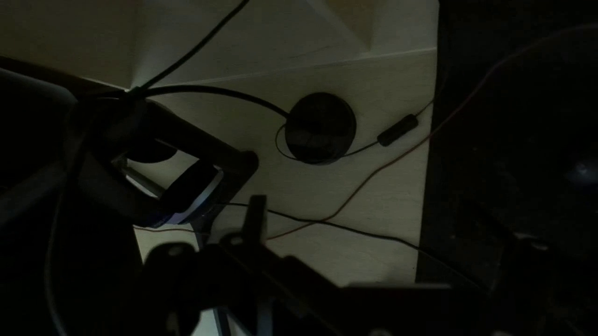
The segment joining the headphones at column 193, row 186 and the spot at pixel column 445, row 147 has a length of 34.7 cm.
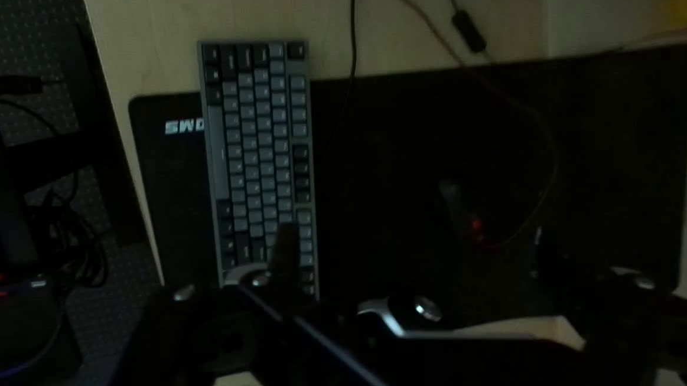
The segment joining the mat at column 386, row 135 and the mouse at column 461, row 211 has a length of 14.7 cm.
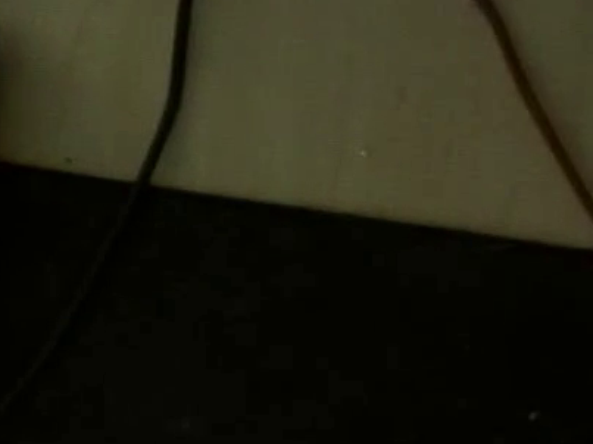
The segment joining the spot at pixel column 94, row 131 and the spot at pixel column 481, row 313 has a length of 14.7 cm.
